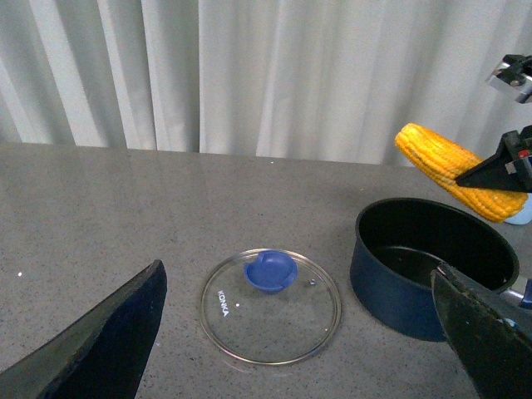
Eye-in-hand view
Query: How big is the gap between the gripper tips and the corn?
Result: 328 millimetres
Query: How far left/right must the TCP travel to sit in line with the pot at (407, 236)?
Result: 194 millimetres right
Query: fingertips to the lid knob under 100 millimetres?
Result: no
Query: Report the distance the pot lies ahead of the fingertips along the gripper's heading.
Result: 305 millimetres
